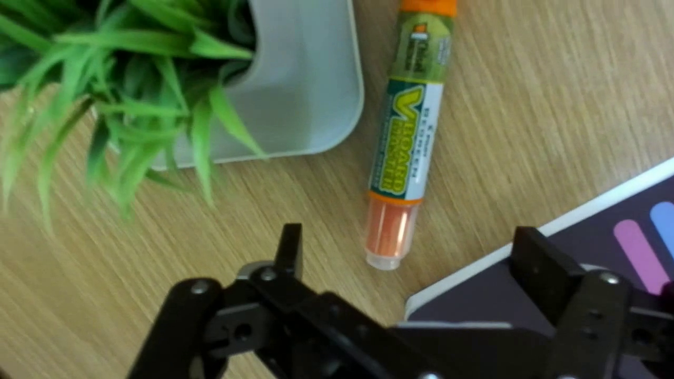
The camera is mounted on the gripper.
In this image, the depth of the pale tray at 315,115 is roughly 15.3 cm.
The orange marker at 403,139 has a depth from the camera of 13.3 cm.
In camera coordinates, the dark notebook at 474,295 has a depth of 16.1 cm.
